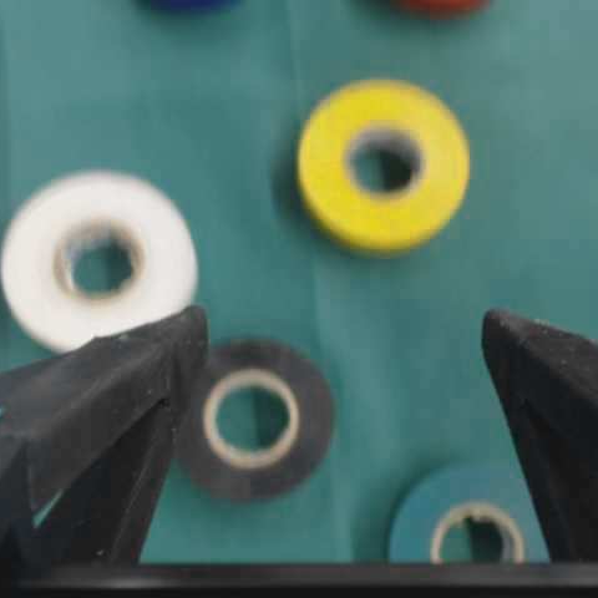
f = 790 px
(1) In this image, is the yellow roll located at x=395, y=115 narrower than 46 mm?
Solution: Nope
